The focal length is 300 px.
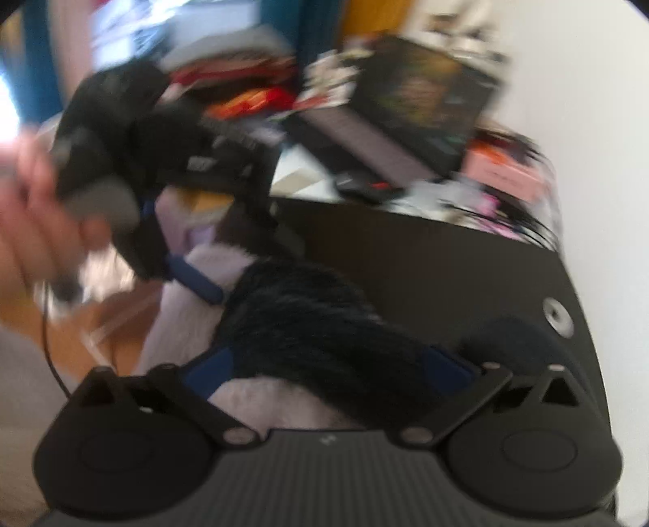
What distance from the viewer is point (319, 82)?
0.849 metres

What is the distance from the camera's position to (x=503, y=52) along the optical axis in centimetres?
57.3

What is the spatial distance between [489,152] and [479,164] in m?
0.040

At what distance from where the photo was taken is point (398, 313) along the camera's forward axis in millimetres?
369

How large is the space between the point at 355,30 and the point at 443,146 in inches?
35.09

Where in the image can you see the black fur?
[308,324]

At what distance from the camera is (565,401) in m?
0.060

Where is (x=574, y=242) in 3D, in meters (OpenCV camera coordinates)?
(0.469, -0.067, 0.415)

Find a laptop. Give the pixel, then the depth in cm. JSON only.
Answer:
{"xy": [406, 122], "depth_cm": 57.5}

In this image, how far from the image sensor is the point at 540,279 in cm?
40.8

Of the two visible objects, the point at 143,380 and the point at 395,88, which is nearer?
the point at 143,380

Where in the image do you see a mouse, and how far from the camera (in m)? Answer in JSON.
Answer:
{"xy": [361, 189], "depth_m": 0.490}

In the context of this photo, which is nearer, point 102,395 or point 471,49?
point 102,395

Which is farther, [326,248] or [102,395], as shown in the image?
[326,248]

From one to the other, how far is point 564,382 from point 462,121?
0.582 m

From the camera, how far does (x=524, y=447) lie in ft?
0.138

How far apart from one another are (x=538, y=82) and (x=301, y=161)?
63.0cm

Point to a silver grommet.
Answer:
(558, 314)

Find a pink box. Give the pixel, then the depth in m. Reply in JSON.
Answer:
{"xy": [507, 174], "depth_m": 0.502}

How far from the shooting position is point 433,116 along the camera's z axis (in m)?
0.530

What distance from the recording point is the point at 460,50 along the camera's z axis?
25.56 inches

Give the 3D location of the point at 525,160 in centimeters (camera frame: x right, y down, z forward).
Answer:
(42.9, -25.2, 50.1)
